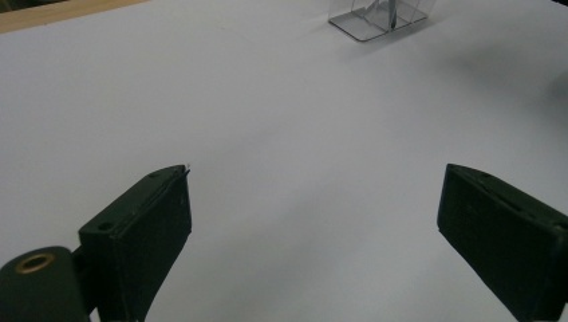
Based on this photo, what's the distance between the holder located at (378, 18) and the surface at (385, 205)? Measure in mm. 215
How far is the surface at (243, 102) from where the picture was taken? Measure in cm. 24.6
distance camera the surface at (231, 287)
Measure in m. 0.156
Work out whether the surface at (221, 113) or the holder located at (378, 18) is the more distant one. holder located at (378, 18)
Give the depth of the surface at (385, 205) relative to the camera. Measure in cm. 19.3
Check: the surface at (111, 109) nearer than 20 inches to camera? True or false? True
